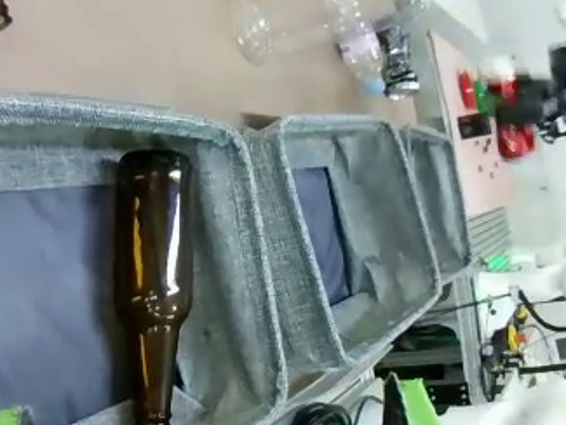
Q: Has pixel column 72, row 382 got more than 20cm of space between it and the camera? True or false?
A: True
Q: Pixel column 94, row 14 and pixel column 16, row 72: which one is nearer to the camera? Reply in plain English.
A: Checking pixel column 94, row 14 against pixel column 16, row 72, the one with less depth is pixel column 16, row 72.
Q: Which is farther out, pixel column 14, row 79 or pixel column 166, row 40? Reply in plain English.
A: Comparing pixel column 166, row 40 and pixel column 14, row 79, the more distant object is pixel column 166, row 40.
